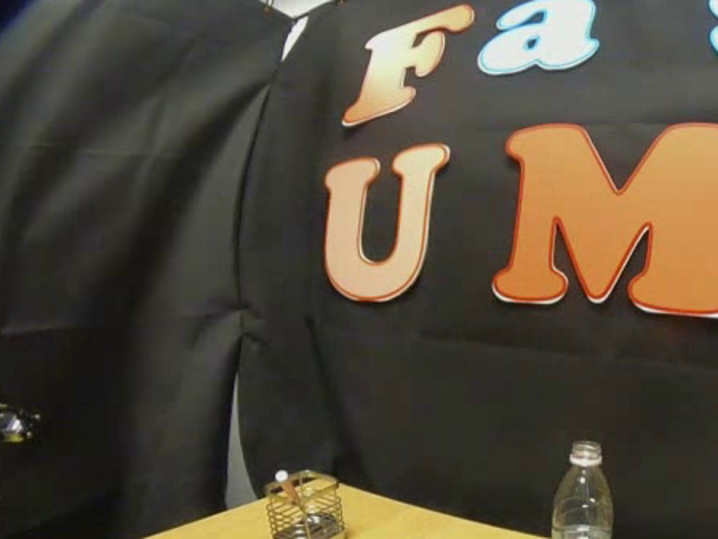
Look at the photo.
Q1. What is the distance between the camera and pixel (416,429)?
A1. approximately 0.815 metres

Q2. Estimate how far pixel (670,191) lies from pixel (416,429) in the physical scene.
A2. approximately 0.578 metres

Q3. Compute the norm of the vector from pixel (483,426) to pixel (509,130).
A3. approximately 0.527 metres

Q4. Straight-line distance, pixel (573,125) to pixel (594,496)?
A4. approximately 0.586 metres

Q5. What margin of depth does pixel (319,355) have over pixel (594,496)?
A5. approximately 0.588 metres

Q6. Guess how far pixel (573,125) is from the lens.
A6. approximately 0.697 metres

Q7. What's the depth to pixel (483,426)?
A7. approximately 0.729 metres

